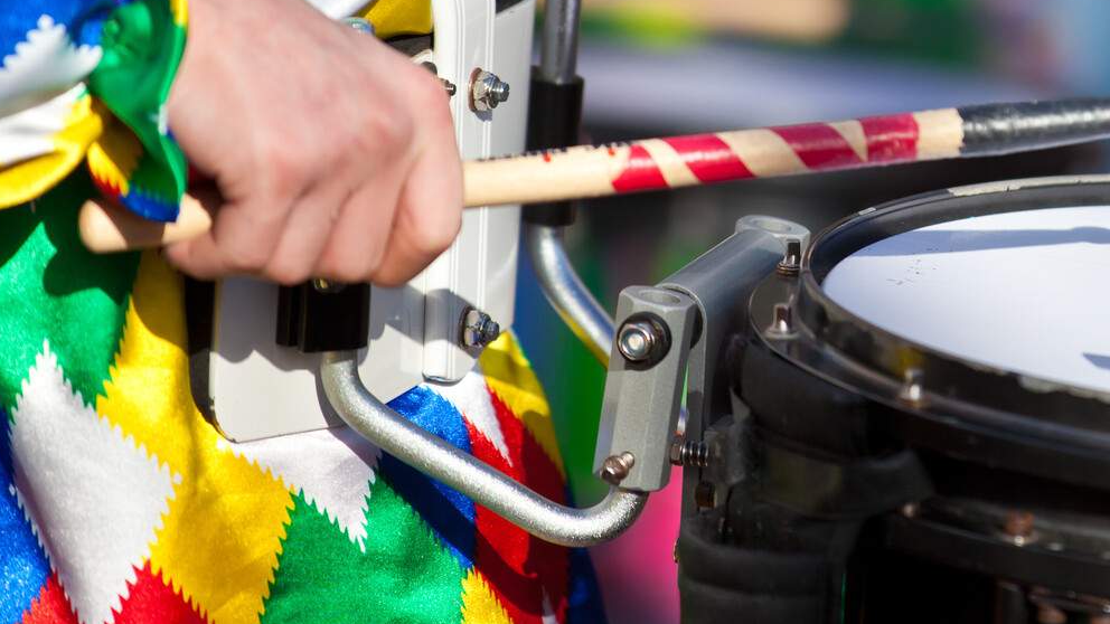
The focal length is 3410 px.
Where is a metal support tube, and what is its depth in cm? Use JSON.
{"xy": [468, 468], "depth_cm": 122.2}
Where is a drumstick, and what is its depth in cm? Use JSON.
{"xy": [756, 154], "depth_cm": 117.8}
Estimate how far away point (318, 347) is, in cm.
120.8
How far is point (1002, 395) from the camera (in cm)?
109.2
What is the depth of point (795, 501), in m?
1.12
